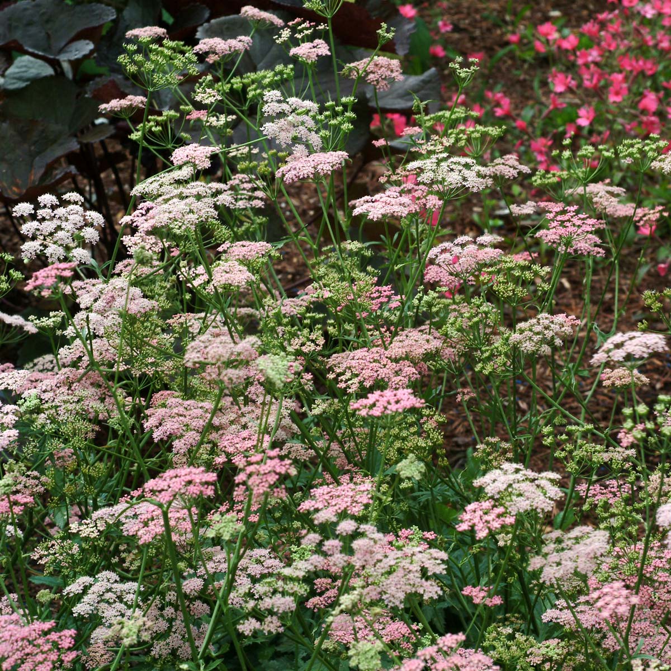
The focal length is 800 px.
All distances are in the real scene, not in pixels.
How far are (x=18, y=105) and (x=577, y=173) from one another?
3.81 meters

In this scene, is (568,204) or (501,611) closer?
(501,611)

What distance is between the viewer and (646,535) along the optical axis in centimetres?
227

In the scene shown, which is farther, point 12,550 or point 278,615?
point 12,550

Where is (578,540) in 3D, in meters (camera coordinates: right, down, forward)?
(0.76, 0.64, 2.50)

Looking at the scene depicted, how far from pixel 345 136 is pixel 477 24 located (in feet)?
25.2

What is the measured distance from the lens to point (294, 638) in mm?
2639

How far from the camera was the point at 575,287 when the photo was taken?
6820 mm

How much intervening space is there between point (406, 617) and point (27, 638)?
3.71 ft

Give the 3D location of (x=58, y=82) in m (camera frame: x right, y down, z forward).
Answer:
(-1.89, -1.73, 5.46)

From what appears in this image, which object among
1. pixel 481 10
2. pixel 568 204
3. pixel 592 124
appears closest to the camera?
pixel 568 204

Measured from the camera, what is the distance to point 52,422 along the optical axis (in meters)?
3.13

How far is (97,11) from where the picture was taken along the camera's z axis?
571 cm

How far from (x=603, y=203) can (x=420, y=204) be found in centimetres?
118

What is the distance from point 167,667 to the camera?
293 cm

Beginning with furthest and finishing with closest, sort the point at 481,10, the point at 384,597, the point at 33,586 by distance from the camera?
the point at 481,10 > the point at 33,586 > the point at 384,597

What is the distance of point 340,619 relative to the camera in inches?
89.0

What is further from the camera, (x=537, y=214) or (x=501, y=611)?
(x=537, y=214)

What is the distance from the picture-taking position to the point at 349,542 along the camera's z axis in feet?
7.64

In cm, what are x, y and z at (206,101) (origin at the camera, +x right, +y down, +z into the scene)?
(-54, -98, 336)

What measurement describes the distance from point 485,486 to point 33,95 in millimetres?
4458

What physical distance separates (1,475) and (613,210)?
3.14 metres

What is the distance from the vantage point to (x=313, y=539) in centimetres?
230
